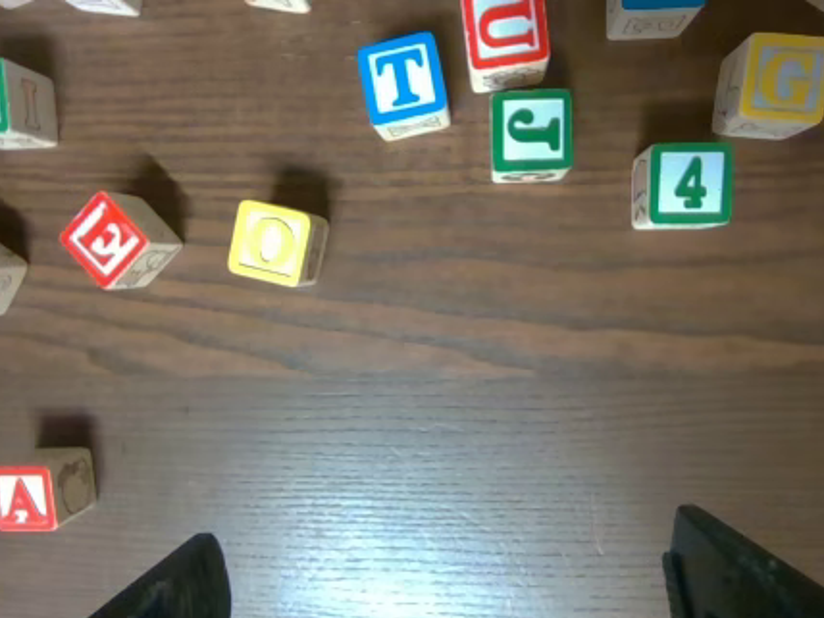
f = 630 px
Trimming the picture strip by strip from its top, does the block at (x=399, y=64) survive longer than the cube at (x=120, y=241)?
no
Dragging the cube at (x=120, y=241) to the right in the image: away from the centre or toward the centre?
toward the centre
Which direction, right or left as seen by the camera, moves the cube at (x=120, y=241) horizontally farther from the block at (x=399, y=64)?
left
